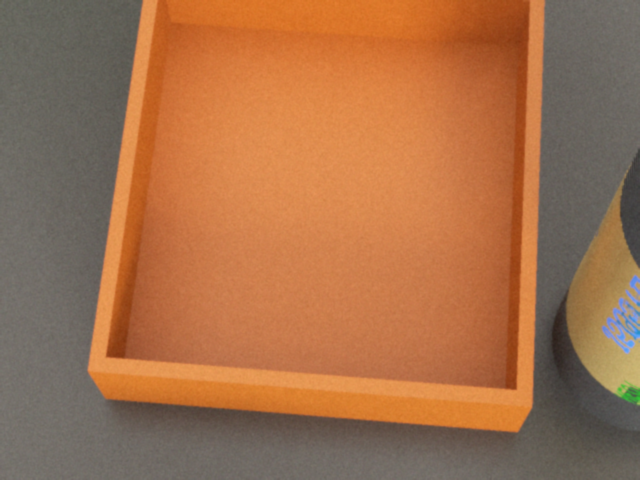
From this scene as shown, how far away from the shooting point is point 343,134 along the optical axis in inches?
24.29

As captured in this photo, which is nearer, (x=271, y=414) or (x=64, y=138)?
(x=271, y=414)

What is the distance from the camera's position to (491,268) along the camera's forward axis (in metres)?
0.59

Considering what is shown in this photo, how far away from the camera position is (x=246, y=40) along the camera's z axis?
2.082ft

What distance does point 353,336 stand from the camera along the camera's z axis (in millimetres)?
583

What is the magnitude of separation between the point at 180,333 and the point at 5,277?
83 millimetres

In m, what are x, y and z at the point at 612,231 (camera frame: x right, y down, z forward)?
(0.098, -0.003, 0.456)

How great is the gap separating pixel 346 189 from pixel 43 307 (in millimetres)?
143

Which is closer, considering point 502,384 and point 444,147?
point 502,384

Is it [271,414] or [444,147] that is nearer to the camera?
[271,414]

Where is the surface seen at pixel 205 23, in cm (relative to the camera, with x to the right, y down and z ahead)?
(-5.4, -10.2, 63.6)

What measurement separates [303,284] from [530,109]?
12.3 cm

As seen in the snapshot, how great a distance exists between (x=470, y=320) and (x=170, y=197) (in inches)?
5.67

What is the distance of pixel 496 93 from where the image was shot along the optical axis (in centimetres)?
62.4

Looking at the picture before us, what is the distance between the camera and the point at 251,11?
62.2 centimetres

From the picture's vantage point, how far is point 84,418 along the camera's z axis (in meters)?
0.57

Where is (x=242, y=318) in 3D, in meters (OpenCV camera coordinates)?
(-0.034, 0.034, 0.587)

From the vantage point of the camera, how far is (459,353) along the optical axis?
58.0 centimetres

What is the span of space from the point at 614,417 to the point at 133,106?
24.0 cm

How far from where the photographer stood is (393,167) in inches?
24.05

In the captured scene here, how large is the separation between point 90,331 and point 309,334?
9.5cm
